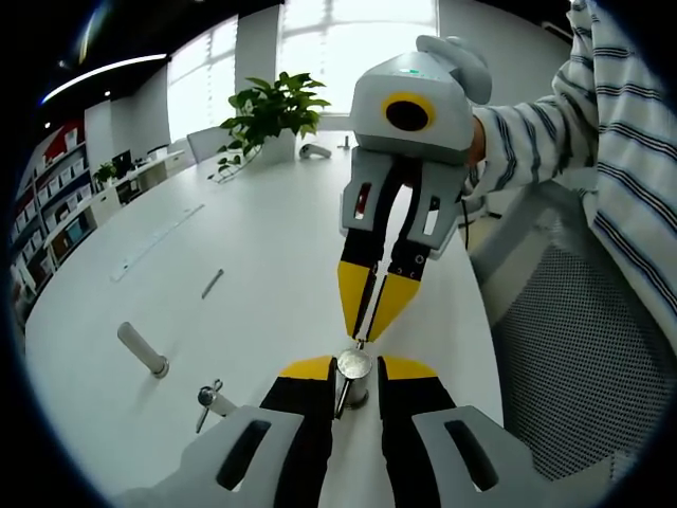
The real-world distance between the point at 223,378 and the point at 191,187 is approximately 70.2 cm.
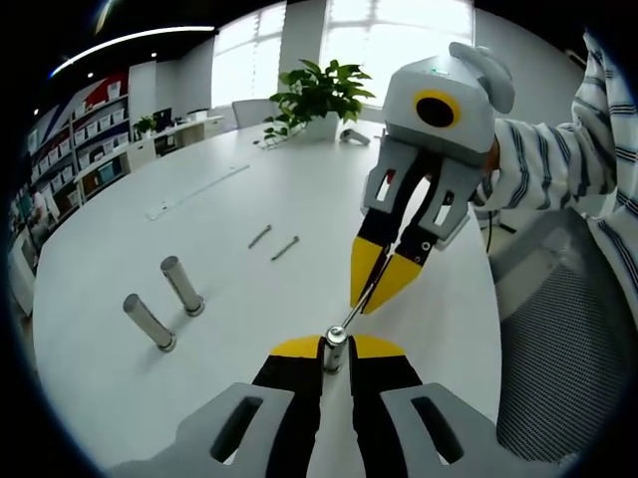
The real-world distance between the point at 290,280 and the potted plant near 317,89 is approximately 76.0 cm.
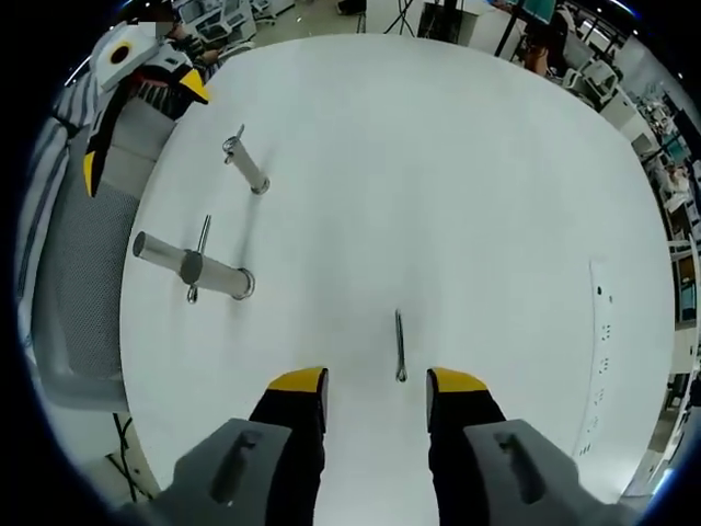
The real-world distance between the point at 196,216 and the loose cotter pin near 400,345 is approximately 21.9 cm.
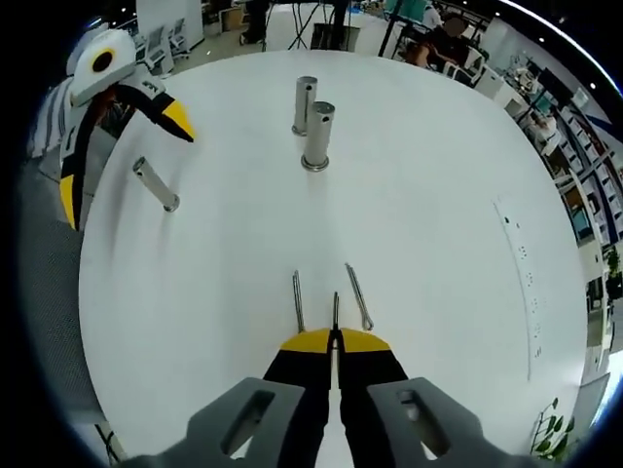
The real-world distance between the counter near 438,244 and the cotter pin near 335,311 is approximately 11.9 cm.
